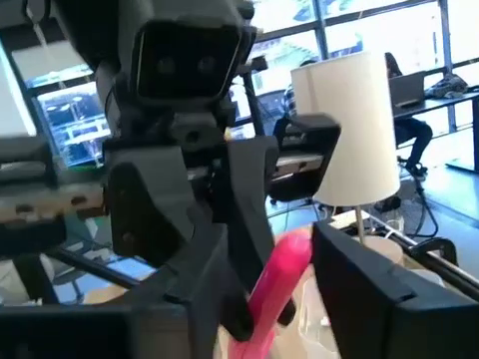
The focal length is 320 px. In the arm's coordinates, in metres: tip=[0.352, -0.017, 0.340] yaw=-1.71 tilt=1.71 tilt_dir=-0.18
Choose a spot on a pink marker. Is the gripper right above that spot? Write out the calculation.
Pink marker: at (289, 259)
Going straight down, the gripper lands at: (292, 308)
Error right in the image ≈ 0.003 m
Error up in the image ≈ -0.010 m, after correcting for the viewing angle (in raw pixels, the point is above the landing spot)
Image right, in the arm's axes = (cos(yaw), sin(yaw)) = (cos(-1.71), sin(-1.71)) = (-0.139, -0.990)
Image up, in the arm's axes = (-sin(yaw), cos(yaw)) = (0.990, -0.139)
Move = error right × image right + error up × image up = 0.003 × (-0.139, -0.990) + (-0.010) × (0.990, -0.139) = (-0.010, -0.002) m
Target = tip + move = (0.352, -0.017) + (-0.010, -0.002) = (0.342, -0.019) m
Distance to move = √((-0.010)² + (-0.002)²) = 0.010 m
Lined up (within 0.02 m)? 0.010 < 0.02, so yes
